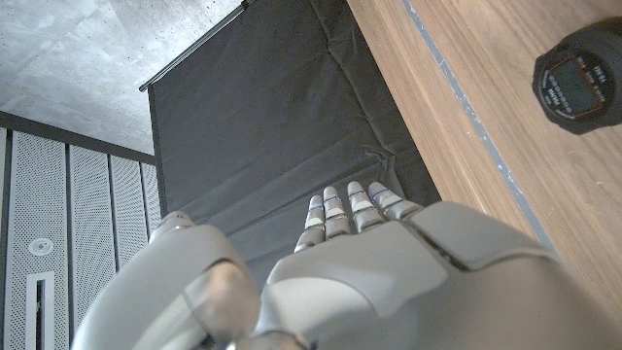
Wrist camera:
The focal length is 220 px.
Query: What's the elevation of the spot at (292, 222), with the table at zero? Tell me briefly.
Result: Relative to the table, the height of the spot at (292, 222) is 37.2 cm.
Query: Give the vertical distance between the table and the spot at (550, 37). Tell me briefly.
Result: The spot at (550, 37) is 0.0 cm above the table.
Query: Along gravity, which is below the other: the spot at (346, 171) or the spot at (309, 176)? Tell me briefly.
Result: The one that's lower is the spot at (346, 171).
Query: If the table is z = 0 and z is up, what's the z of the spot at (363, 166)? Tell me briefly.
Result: Measured up from the table, the spot at (363, 166) is at 13.7 cm.
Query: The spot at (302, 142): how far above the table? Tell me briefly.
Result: Measured up from the table, the spot at (302, 142) is at 27.4 cm.
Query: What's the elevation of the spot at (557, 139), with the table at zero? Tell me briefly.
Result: Relative to the table, the height of the spot at (557, 139) is 0.0 cm.
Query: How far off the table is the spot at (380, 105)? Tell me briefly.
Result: Relative to the table, the height of the spot at (380, 105) is 3.6 cm.
